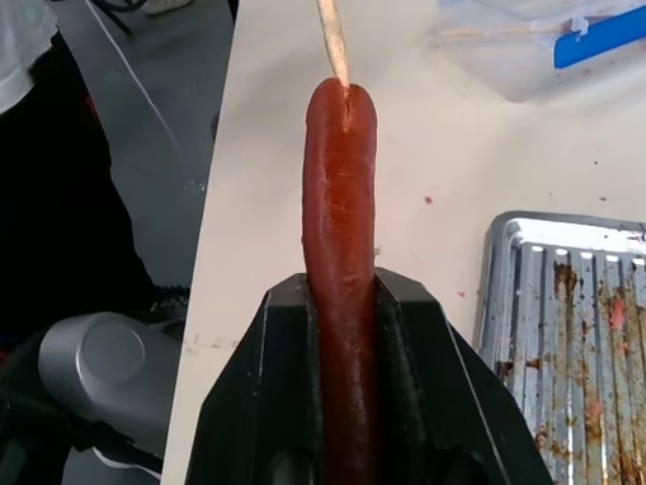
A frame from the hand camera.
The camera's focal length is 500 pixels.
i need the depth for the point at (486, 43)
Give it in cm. 43.6 centimetres from the camera.
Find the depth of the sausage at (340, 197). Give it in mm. That's 89 millimetres.
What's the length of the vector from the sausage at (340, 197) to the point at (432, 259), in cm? My estimate is 20.7 centimetres.
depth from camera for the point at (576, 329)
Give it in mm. Roughly 240 millimetres from the viewpoint.
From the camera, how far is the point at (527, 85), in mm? Approximately 386 millimetres.
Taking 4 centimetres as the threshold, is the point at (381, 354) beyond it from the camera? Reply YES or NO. YES
